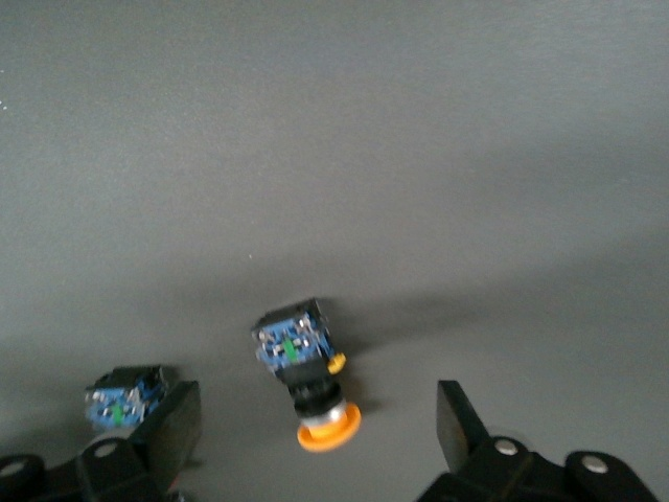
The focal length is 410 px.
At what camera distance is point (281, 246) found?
23.3cm

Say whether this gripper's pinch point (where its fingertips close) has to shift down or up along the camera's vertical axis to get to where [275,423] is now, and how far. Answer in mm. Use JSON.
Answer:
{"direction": "down", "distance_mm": 51}

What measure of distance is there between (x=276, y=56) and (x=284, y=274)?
0.118 metres

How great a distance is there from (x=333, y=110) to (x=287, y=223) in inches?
2.60

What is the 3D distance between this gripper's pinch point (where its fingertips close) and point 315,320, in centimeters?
6.4

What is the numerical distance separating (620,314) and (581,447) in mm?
88

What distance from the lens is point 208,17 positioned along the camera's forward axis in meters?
0.206

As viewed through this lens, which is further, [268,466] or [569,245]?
[268,466]

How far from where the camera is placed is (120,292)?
24.9 cm

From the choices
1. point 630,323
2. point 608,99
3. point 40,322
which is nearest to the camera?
point 608,99

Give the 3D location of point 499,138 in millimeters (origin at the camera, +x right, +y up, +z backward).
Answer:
(84, 59, -208)

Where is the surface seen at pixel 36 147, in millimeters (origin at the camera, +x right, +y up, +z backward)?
(-174, 60, -231)

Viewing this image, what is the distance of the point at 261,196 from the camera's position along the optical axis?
0.227 m

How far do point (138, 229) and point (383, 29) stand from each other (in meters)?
0.175

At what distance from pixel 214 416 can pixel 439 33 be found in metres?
0.262

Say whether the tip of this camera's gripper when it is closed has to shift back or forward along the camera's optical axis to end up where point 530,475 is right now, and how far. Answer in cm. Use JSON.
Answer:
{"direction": "back", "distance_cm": 6.7}

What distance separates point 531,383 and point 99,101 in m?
0.295

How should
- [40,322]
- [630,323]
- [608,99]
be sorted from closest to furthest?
[608,99]
[630,323]
[40,322]

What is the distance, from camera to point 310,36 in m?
0.204

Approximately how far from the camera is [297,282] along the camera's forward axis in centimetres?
23.8

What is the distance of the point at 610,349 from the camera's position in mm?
230

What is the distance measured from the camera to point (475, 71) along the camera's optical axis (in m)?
0.202

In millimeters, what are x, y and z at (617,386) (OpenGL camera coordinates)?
(164, -79, -235)

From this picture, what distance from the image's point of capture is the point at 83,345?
260mm

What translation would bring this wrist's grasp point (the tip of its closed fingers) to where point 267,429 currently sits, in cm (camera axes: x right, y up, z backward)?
(-3.5, -5.6, -10.0)

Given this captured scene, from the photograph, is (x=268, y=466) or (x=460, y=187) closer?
(x=460, y=187)

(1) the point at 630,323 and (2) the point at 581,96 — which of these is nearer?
(2) the point at 581,96
